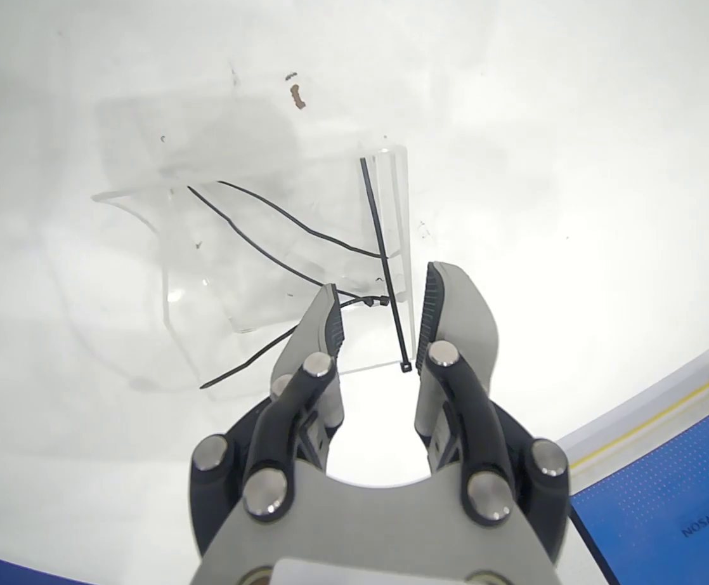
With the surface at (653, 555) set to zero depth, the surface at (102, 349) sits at -1504 millimeters.
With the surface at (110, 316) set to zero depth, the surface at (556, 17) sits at -40 millimeters.
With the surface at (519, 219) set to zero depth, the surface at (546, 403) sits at 105 millimeters.
